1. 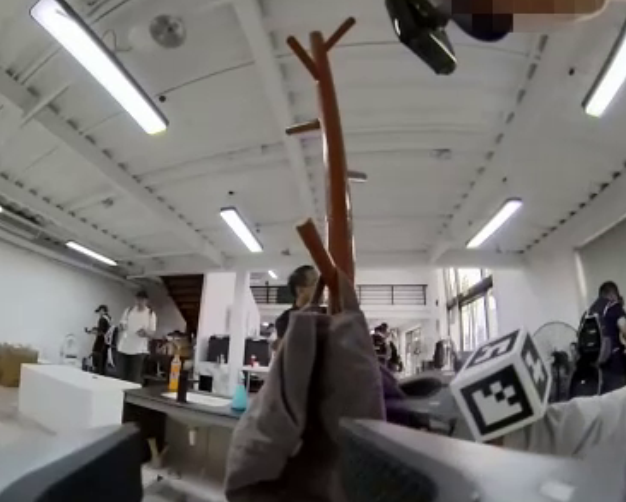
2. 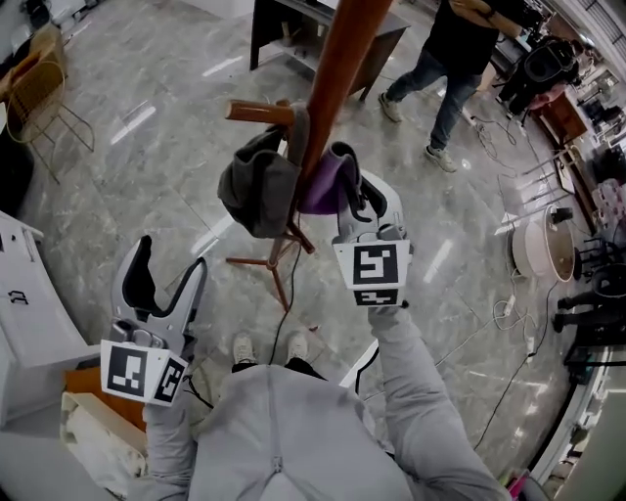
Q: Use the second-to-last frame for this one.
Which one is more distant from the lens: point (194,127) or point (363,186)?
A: Point (363,186).
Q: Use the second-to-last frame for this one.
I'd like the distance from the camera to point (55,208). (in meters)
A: About 2.59 meters.
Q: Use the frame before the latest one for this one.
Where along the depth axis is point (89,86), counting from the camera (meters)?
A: About 1.39 meters.
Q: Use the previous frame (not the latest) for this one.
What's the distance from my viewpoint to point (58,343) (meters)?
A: About 3.08 meters.
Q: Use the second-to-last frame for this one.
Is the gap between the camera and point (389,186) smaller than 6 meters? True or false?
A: True.
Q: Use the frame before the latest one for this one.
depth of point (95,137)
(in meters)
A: About 1.84 meters.
